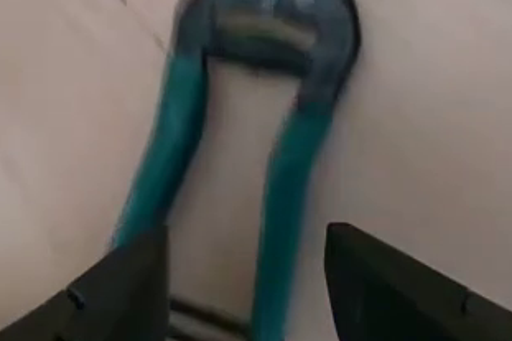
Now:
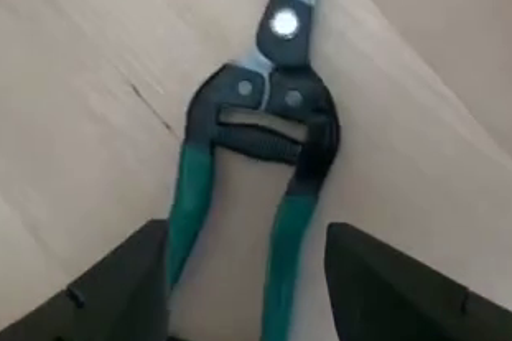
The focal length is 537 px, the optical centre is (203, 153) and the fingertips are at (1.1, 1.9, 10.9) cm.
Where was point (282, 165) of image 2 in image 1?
[287, 76]
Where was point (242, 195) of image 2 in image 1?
[240, 112]
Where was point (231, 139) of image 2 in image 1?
[227, 48]
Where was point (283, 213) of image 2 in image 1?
[287, 141]
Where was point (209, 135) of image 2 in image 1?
[202, 46]
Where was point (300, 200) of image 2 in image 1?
[308, 125]
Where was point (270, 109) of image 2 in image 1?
[275, 10]
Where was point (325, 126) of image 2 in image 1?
[340, 28]
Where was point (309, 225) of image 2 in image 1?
[320, 156]
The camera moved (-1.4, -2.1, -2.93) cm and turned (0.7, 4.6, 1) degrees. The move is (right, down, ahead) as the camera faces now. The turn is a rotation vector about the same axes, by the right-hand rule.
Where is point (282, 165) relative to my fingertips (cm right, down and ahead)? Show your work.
Match in image 1: (287, 76)
Lens distortion: small
Without the rotation = (287, 76) rotated by (-0.7, -4.6, -1) degrees = (242, 82)
Disparity in y = 82 − 165 = -83 px
Pixels from centre = 82 − 153 = -71 px
Depth = (focal length × move down − pixels from centre × move ahead) ÷ disparity = (537 × (-2.1) − (-71) × (-2.93)) ÷ (-83) = (-1127.7 − 208.03) ÷ (-83) = -1335.73 ÷ (-83) = 16.1 cm
Right of the camera = (x − centre x) × depth ÷ focal length = (282 − 203) × 16.1 ÷ 537 = 2.4 cm
Down from the camera = (y − centre y) × depth ÷ focal length = (165 − 153) × 16.1 ÷ 537 = 0.4 cm
From the fingertips = (right, down, depth) − fingertips = (2.4, 0.4, 16.1) − (1.1, 1.9, 10.9) = (1.3, -1.5, 5.2) cm
Between the fingers? no
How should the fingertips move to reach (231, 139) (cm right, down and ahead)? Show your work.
Match in image 1: (227, 48)
Lens distortion: small
Without the rotation = (227, 48) rotated by (-0.7, -4.6, -1) degrees = (182, 55)
Disparity in y = 55 − 139 = -84 px
Pixels from centre = 55 − 153 = -98 px
Depth = (focal length × move down − pixels from centre × move ahead) ÷ disparity = (537 × (-2.1) − (-98) × (-2.93)) ÷ (-84) = (-1127.7 − 287.14) ÷ (-84) = -1414.84 ÷ (-84) = 16.8 cm
Right of the camera = (x − centre x) × depth ÷ focal length = (231 − 203) × 16.8 ÷ 537 = 0.9 cm
Down from the camera = (y − centre y) × depth ÷ focal length = (139 − 153) × 16.8 ÷ 537 = -0.4 cm
From the fingertips = (right, down, depth) − fingertips = (0.9, -0.4, 16.8) − (1.1, 1.9, 10.9) = (-0.2, -2.3, 5.9) cm
Between the fingers? no
